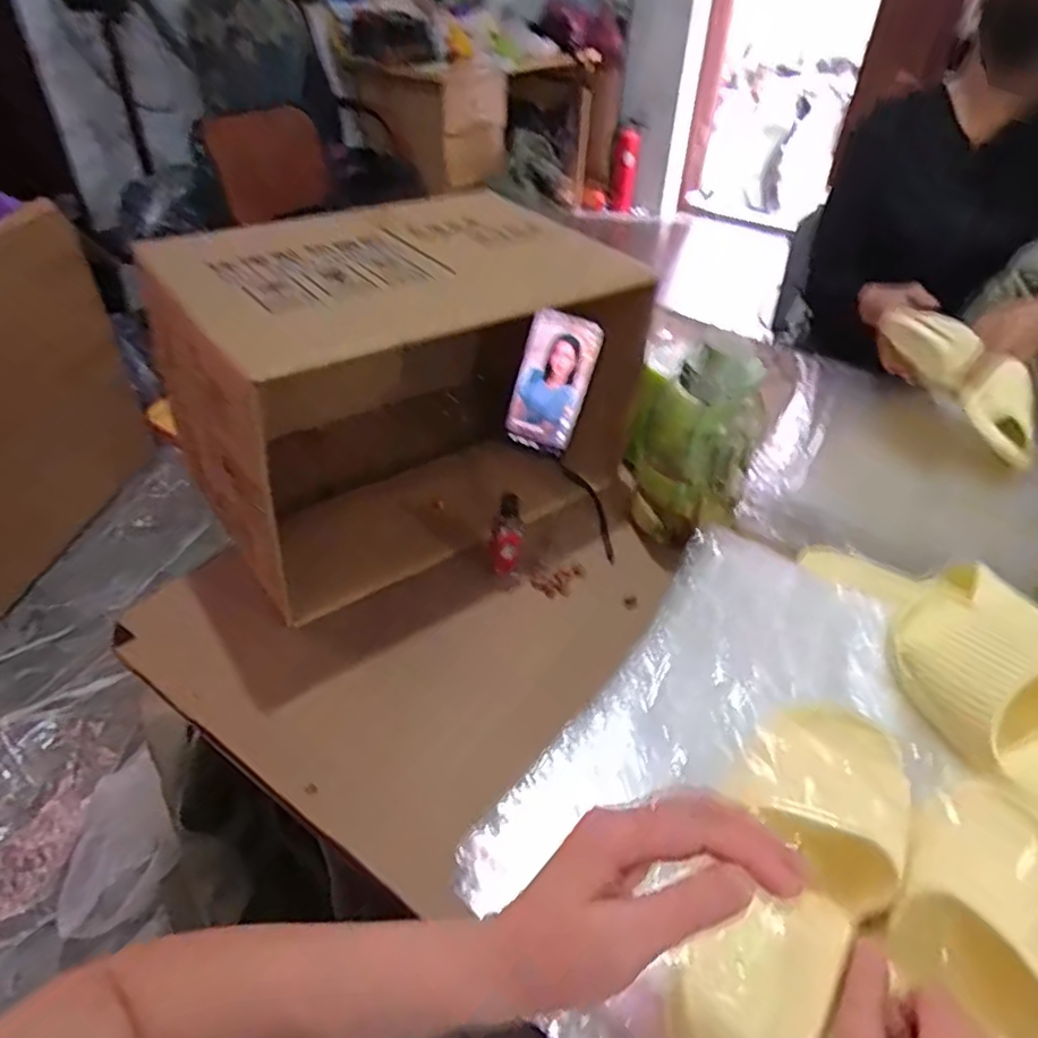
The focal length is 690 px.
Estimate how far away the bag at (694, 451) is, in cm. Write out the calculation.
Opposite edges: (721, 333), (671, 545)
Actual size ≈ 21.5 cm
Size in pixels = √((721 - 671)² + (545 - 333)²) = 218 px
Depth = focal length · actual size / size in pixels = 690 · 21.5 / 218 = 68.1 cm
